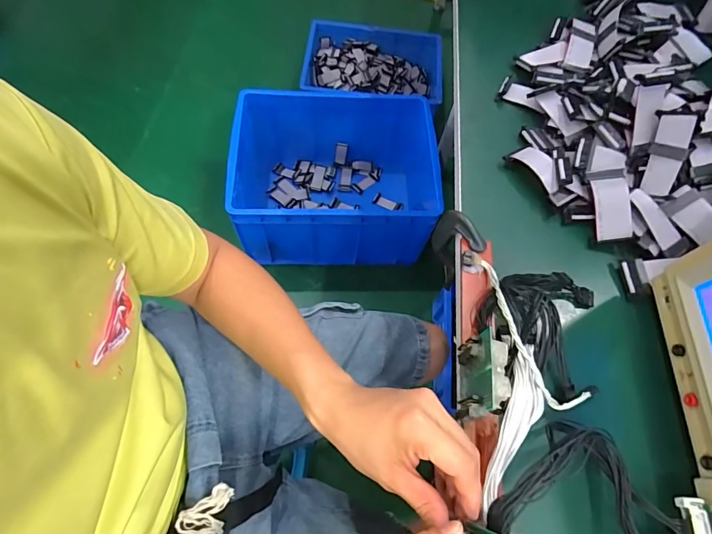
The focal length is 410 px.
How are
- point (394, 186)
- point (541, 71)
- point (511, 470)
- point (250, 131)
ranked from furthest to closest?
point (394, 186)
point (250, 131)
point (541, 71)
point (511, 470)

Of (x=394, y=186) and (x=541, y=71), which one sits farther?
(x=394, y=186)

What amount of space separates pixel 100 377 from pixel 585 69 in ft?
2.13

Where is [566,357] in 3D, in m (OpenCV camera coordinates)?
(0.209, 0.090, 0.404)

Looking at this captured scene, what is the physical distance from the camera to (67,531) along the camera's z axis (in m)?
0.26

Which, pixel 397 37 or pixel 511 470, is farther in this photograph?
pixel 397 37

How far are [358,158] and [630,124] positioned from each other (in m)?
1.02

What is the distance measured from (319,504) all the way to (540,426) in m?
0.34

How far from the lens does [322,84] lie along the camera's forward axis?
1520 mm

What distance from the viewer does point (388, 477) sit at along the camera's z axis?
30.5 centimetres

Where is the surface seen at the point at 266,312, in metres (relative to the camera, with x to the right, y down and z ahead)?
(-0.088, 0.044, 0.399)

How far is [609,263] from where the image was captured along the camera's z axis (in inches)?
17.46

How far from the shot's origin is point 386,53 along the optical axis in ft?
5.22

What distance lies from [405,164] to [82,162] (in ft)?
3.87

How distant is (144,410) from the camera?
354mm

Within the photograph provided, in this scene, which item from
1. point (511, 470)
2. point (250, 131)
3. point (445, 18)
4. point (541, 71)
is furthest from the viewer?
point (445, 18)

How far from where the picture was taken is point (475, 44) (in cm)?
82.4

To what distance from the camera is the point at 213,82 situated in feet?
5.62

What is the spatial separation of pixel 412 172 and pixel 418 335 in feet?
2.84

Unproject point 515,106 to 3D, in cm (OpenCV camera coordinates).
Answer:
(21.0, -21.2, 53.7)

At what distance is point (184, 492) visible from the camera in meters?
0.42

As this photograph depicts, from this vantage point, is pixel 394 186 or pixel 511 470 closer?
pixel 511 470

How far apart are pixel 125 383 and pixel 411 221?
2.673ft
